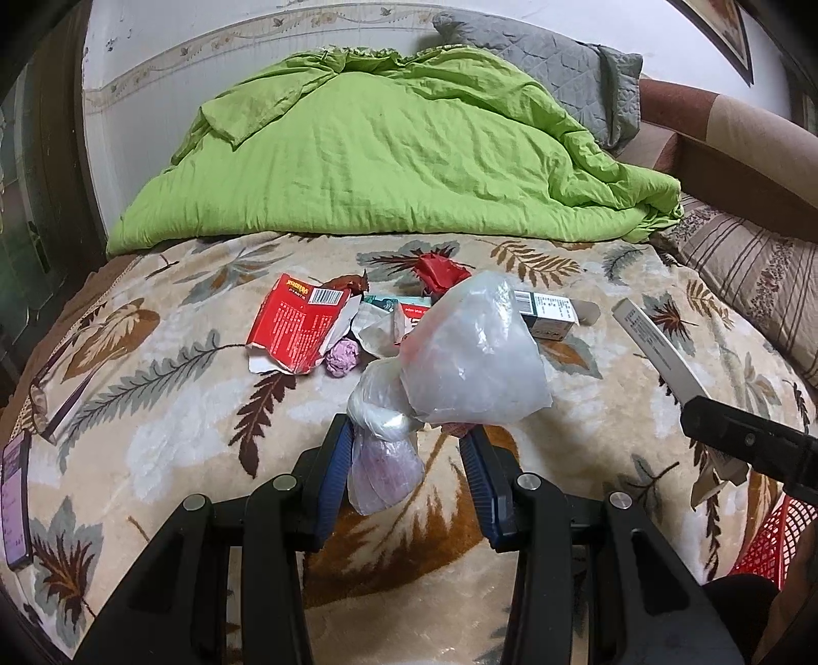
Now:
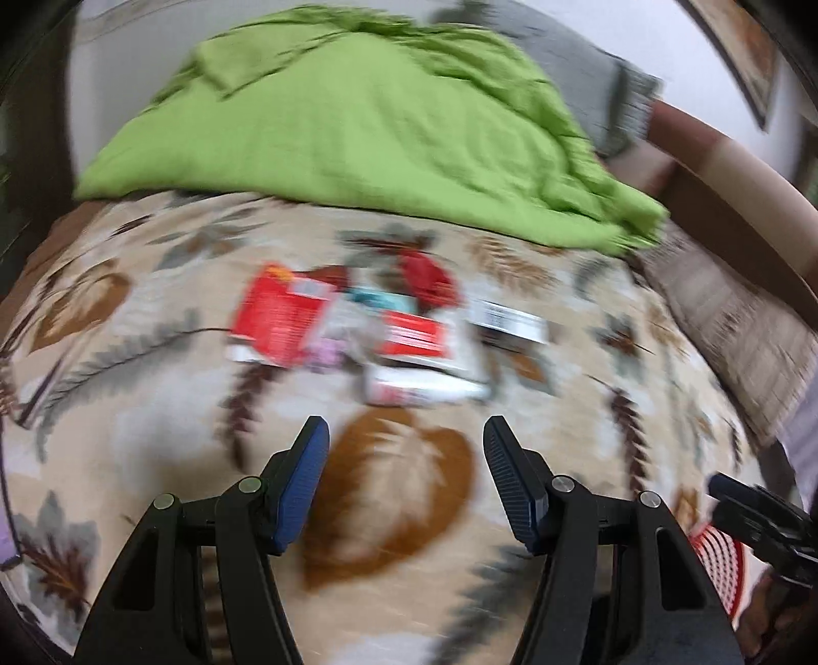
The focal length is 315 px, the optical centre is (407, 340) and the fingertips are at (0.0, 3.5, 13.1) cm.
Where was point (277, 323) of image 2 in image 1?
[293, 331]
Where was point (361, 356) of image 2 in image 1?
[380, 355]
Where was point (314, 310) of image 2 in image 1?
[330, 316]
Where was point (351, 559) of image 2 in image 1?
[369, 571]
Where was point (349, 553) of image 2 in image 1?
[367, 564]
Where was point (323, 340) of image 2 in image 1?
[340, 343]
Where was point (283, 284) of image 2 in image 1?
[300, 295]
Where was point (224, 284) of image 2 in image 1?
[244, 306]
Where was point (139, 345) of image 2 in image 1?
[164, 367]
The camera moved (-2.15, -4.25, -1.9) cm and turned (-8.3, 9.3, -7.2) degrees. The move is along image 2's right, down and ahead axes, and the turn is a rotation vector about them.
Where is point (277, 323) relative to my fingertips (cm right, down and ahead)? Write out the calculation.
Same point in image 1: (293, 331)
Lens distortion: small
Without the rotation = (293, 331) rotated by (8.3, -9.3, 7.2) degrees = (233, 263)
Parallax in y = 263 - 323 = -60 px
Pixels from centre = 263 - 340 = -77 px
Depth = (focal length × move down - pixels from centre × move ahead) / parallax = (315 × (-4.25) - (-77) × (-1.9)) / (-60) = (-1338.75 - 146.3) / (-60) = -1485.05 / (-60) = 24.8 cm
Right of the camera ≈ -10.9 cm
Down from the camera ≈ -1.5 cm
From the fingertips = (right, down, depth) - fingertips = (-10.9, -1.5, 24.8) - (0.0, 3.5, 13.1) = (-10.9, -5.0, 11.7) cm
Between the fingers? no
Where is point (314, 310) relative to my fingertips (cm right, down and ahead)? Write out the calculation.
Same point in image 1: (330, 316)
Lens distortion: small
Without the rotation = (330, 316) rotated by (8.3, -9.3, 7.2) degrees = (277, 253)
Parallax in y = 253 - 310 = -57 px
Pixels from centre = 253 - 340 = -87 px
Depth = (focal length × move down - pixels from centre × move ahead) / parallax = (315 × (-4.25) - (-87) × (-1.9)) / (-57) = (-1338.75 - 165.3) / (-57) = -1504.05 / (-57) = 26.4 cm
Right of the camera ≈ -8.0 cm
Down from the camera ≈ -2.6 cm
From the fingertips = (right, down, depth) - fingertips = (-8.0, -2.6, 26.4) - (0.0, 3.5, 13.1) = (-8.0, -6.1, 13.3) cm
Between the fingers? no
